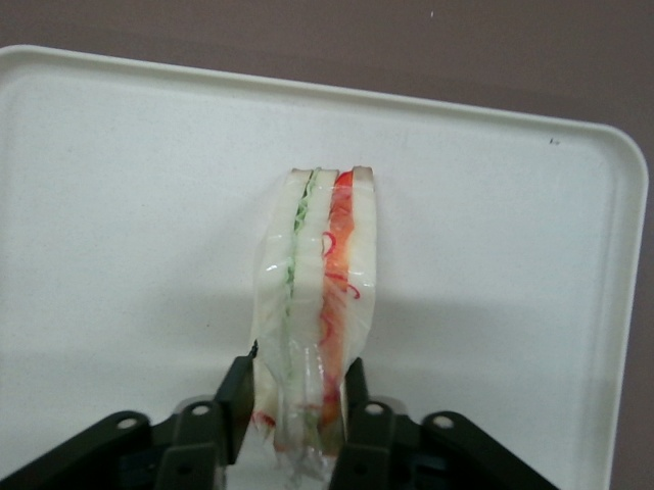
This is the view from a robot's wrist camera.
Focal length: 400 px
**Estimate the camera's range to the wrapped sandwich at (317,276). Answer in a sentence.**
It's about 150 mm away.

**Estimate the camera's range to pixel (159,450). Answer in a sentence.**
It's about 105 mm away.

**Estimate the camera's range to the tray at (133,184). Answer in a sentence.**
It's about 216 mm away.

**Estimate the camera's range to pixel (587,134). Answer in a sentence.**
It's about 235 mm away.

